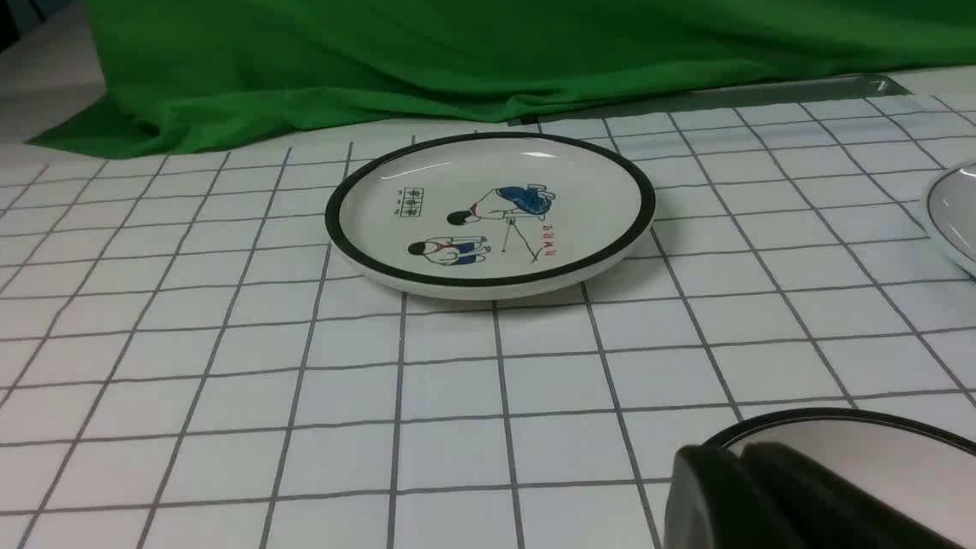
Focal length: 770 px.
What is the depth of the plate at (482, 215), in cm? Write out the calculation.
Physical span ≈ 18.3 cm
Opposite edges: (325, 221), (654, 211)
Span in the image = √((654 - 325)² + (221 - 211)²) = 329 px
Distance from the camera = focal length × physical span / span in the image = 770 × 18.3 / 329 = 42.8 cm
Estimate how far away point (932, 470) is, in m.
0.231
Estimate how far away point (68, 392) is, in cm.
36.9
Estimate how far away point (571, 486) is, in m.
0.295
